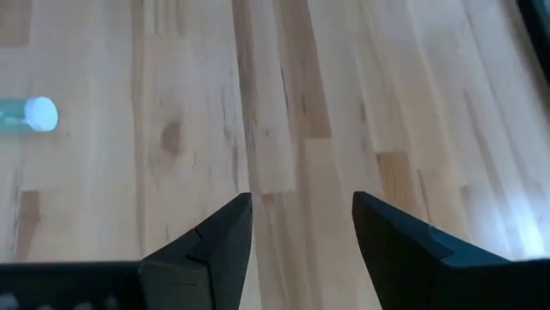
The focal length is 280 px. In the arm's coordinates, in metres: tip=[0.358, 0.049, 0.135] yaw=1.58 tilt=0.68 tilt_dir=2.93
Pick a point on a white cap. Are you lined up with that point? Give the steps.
White cap: at (40, 111)
Where the gripper would land if it went straight down: (263, 225)
Gap right in the picture ≈ -0.178 m
Gap up in the picture ≈ 0.080 m
Picture right, in the arm's axes = (cos(yaw), sin(yaw)) = (cos(1.58), sin(1.58)) = (-0.009, 1.000)
Picture up, in the arm's axes = (-sin(yaw), cos(yaw)) = (-1.000, -0.009)
Move = gap right × picture right + gap up × picture up = -0.178 × (-0.009, 1.000) + 0.080 × (-1.000, -0.009) = (-0.078, -0.179) m
Target = tip + move = (0.358, 0.049) + (-0.078, -0.179) = (0.280, -0.130) m
Distance to move = √((-0.078)² + (-0.179)²) = 0.195 m
Lined up (within 0.02 m)? 0.195 ≥ 0.02, so no
